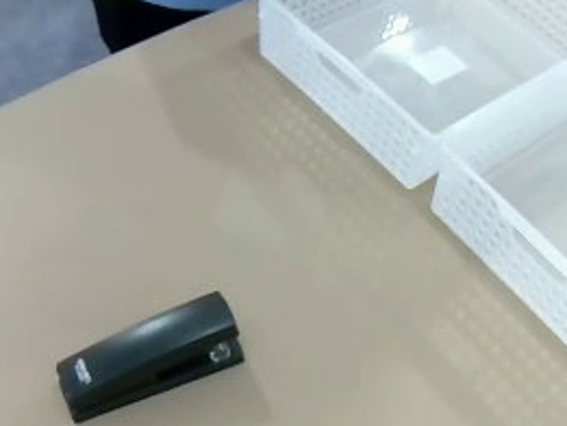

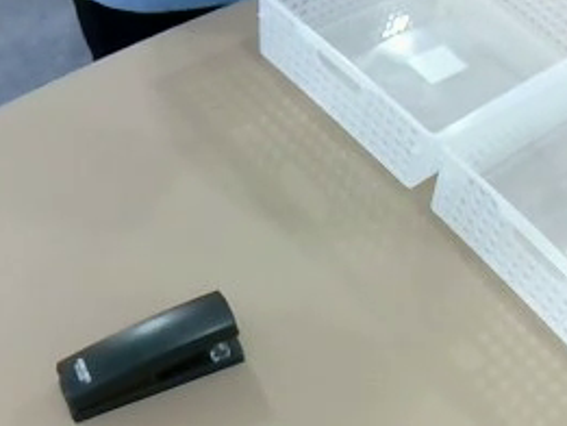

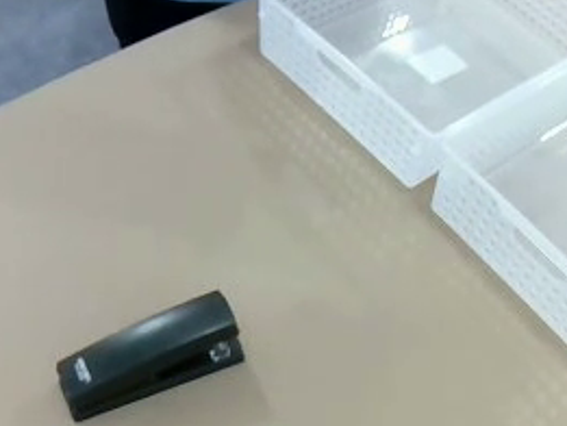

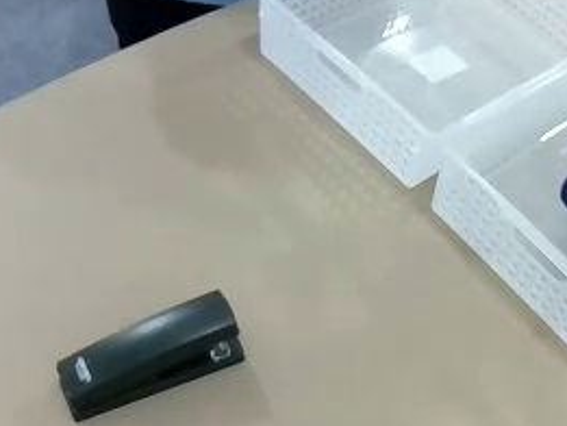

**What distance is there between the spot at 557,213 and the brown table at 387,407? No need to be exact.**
24 centimeters.

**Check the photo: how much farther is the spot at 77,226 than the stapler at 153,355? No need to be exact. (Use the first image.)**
10 centimeters.

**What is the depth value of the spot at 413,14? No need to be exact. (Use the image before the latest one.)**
77 centimeters.

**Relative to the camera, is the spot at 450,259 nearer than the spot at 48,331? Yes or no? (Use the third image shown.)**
No.

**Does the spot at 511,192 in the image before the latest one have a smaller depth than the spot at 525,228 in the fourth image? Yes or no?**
No.

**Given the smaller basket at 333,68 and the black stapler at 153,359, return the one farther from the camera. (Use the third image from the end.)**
The smaller basket.

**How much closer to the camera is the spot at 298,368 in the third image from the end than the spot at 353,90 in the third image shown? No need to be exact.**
9 centimeters.

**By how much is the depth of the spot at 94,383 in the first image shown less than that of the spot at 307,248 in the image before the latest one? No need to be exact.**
12 centimeters.

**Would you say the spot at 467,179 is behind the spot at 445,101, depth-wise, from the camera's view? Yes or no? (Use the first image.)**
No.

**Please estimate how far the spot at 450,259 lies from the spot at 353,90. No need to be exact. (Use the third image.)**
15 centimeters.

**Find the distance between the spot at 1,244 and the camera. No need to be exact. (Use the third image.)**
55 centimeters.

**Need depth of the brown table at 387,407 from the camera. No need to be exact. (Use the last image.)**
51 centimeters.

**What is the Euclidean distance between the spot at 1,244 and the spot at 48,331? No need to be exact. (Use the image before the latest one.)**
8 centimeters.

